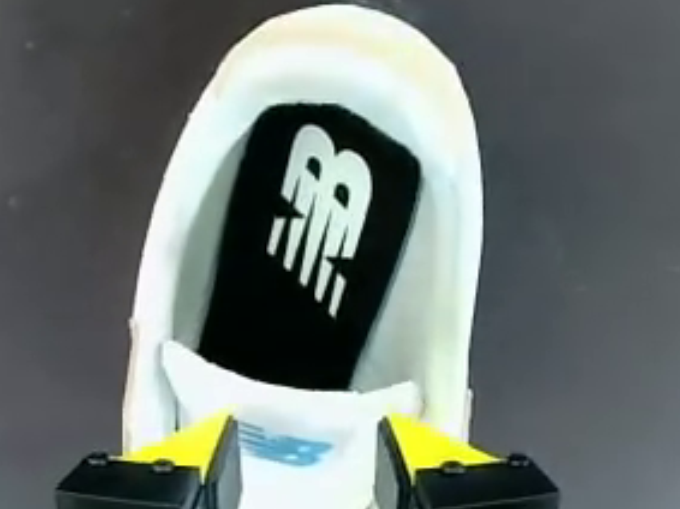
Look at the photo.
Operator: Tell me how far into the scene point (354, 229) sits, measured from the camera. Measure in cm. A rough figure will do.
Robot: 16cm
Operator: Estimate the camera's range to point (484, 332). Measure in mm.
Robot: 215mm
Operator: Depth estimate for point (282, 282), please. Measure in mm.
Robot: 169mm
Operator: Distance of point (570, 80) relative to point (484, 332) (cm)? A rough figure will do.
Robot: 12cm
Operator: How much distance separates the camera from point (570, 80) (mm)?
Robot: 191mm
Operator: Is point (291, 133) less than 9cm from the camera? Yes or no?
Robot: no
